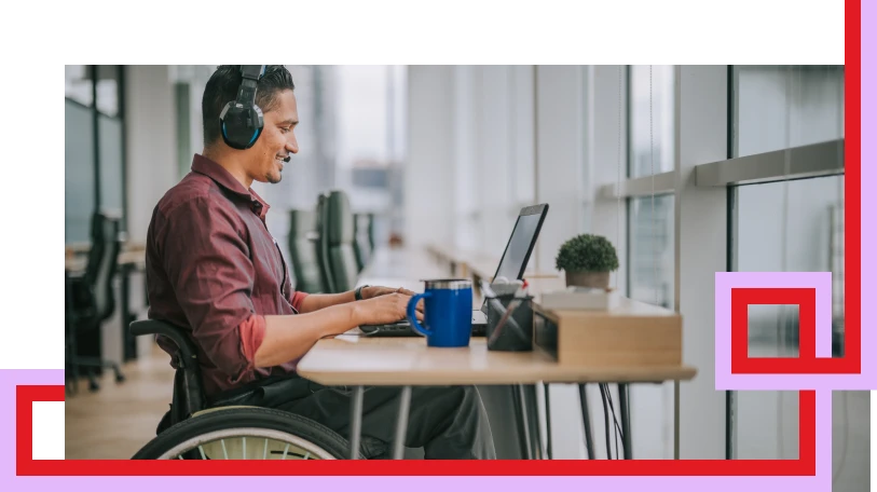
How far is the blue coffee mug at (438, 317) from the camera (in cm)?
143.1
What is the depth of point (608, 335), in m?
1.256
